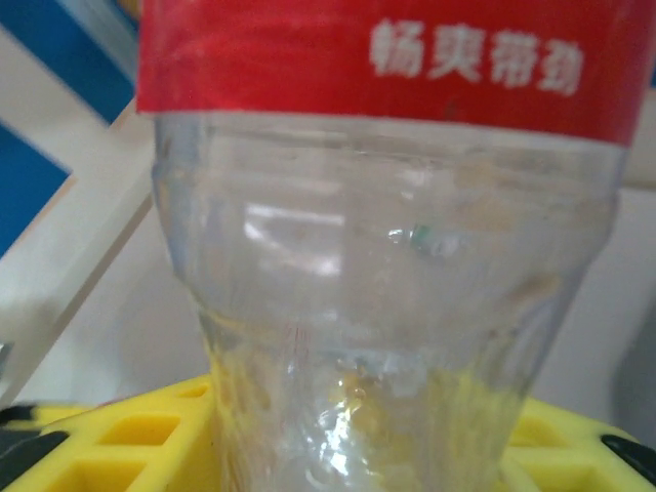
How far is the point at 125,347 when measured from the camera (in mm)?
623

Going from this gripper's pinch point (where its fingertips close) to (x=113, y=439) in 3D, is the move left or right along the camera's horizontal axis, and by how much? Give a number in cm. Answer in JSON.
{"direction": "left", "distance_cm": 3.6}

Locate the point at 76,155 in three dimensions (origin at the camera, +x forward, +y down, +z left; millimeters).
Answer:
(697, -159, 436)

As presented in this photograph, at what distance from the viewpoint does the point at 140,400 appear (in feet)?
0.25

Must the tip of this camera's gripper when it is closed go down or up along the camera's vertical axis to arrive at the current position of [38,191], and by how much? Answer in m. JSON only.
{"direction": "up", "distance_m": 0.125}

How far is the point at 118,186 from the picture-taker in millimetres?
774

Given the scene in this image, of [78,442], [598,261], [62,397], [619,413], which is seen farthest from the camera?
[62,397]

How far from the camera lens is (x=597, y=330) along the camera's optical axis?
40.7cm

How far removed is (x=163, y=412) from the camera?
2.79 inches

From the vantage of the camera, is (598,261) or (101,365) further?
(101,365)

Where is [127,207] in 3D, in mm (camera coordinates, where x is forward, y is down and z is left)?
(800, -77, 396)

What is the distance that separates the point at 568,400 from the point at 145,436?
0.43m

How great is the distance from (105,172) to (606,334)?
807 mm

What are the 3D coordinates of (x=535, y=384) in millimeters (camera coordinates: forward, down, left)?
(403, 140, -211)

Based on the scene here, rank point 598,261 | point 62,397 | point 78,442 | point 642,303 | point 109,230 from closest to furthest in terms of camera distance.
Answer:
point 78,442 < point 642,303 < point 598,261 < point 62,397 < point 109,230

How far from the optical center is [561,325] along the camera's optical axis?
42.1 cm

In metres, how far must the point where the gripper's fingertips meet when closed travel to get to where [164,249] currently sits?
0.68

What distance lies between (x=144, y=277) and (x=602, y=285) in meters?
0.66

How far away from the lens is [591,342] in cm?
40.3

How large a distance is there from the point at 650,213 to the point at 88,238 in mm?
862

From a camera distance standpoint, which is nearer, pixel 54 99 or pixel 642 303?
pixel 642 303

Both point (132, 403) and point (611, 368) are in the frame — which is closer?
point (132, 403)

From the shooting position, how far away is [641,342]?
38.8 centimetres

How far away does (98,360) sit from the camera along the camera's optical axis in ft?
2.07

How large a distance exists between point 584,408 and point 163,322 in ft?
1.82

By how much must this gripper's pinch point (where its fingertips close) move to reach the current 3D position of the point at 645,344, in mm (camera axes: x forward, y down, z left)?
(292, 62, -308)

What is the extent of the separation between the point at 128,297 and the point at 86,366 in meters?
0.12
